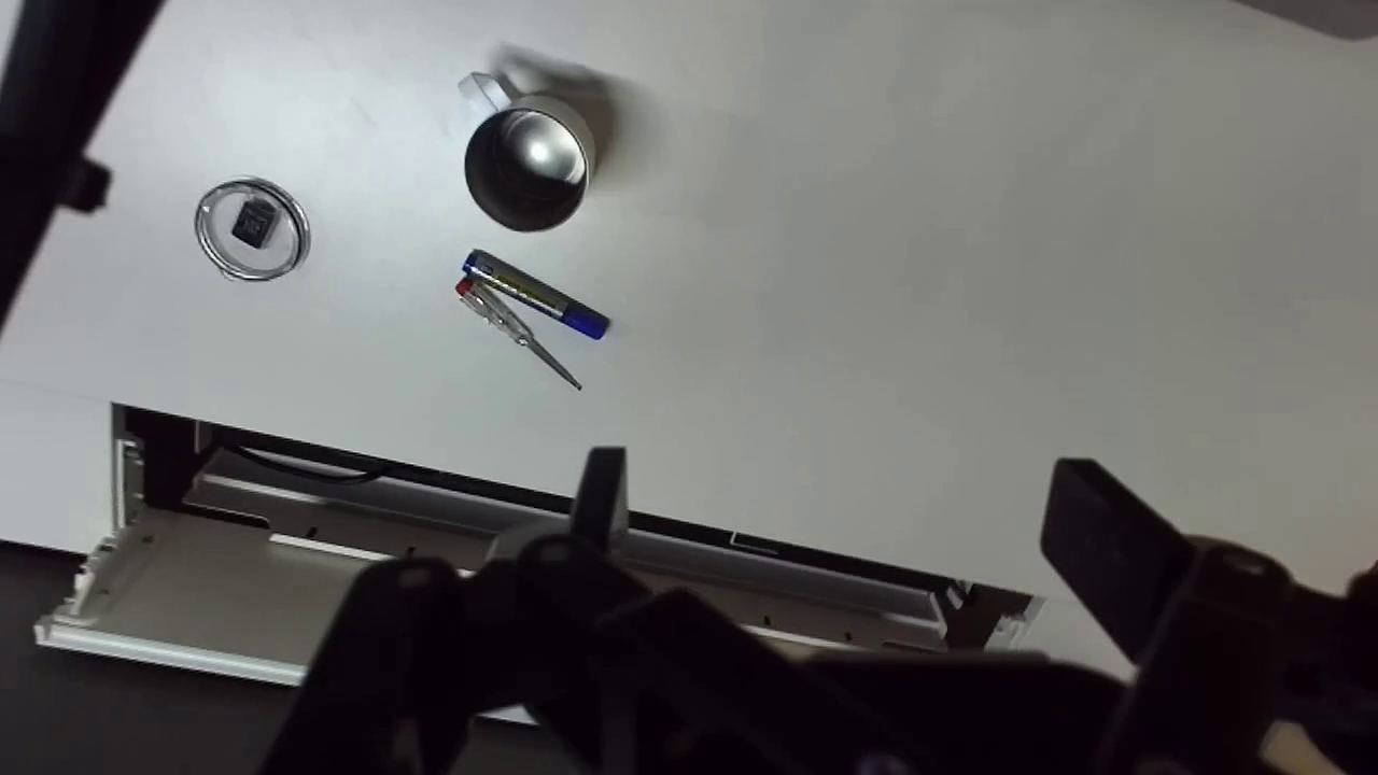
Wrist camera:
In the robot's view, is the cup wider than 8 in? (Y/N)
N
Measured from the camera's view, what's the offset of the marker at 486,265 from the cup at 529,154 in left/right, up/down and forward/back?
2 in to the left, then 3 in down, then 2 in forward
